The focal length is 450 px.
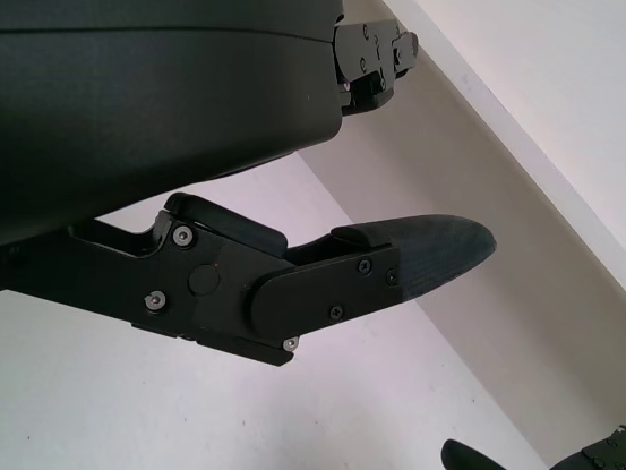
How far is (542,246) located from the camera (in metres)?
0.39

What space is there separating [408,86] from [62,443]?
0.38 metres

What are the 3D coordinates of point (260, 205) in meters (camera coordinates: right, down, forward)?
(-0.043, -0.024, 0.366)

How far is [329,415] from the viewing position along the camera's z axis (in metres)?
0.28

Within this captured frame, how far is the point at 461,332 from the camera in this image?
420mm

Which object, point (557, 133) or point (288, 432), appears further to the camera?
point (557, 133)

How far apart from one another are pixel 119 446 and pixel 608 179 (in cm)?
41.5

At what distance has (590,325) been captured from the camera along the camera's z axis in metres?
0.39

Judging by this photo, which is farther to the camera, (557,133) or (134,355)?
(557,133)

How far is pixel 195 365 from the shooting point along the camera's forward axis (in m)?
0.23

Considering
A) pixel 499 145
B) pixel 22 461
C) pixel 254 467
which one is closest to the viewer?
pixel 22 461

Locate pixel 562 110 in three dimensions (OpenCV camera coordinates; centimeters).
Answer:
(21.7, -10.9, 38.9)

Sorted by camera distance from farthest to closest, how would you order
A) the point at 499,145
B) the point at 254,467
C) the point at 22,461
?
the point at 499,145 → the point at 254,467 → the point at 22,461

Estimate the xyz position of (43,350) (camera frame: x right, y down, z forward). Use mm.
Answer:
(-114, 49, 184)

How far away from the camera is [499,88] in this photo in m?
0.40

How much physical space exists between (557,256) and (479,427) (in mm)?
162

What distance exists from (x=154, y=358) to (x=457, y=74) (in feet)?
1.05

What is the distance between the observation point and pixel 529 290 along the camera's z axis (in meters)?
0.40

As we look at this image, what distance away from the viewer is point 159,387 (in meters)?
0.21

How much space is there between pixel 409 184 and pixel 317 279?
0.36 meters

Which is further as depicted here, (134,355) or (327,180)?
(327,180)

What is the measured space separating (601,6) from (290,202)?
1.036 feet

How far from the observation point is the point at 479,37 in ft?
1.30
